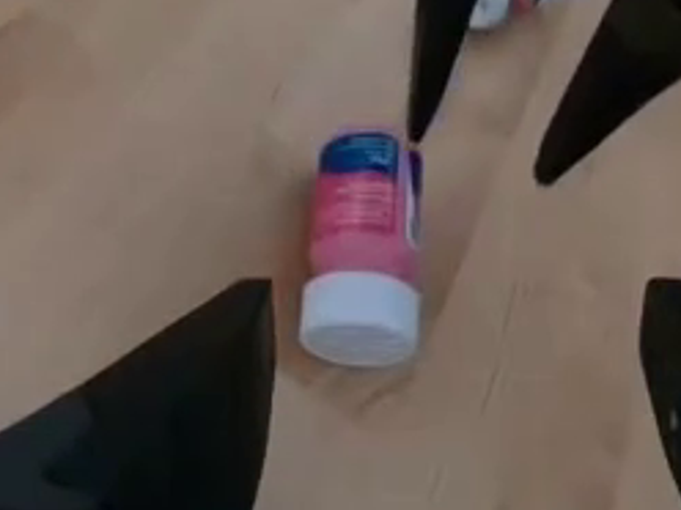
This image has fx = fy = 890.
Query: Report the depth value at the point at (498, 390).
Result: Around 0.338 m.
Query: which is nearer, the point at (39, 275) or the point at (492, 179)
Result: The point at (39, 275).
Query: Which one's nearer, the point at (641, 50) or the point at (591, 250)?
Result: The point at (641, 50).
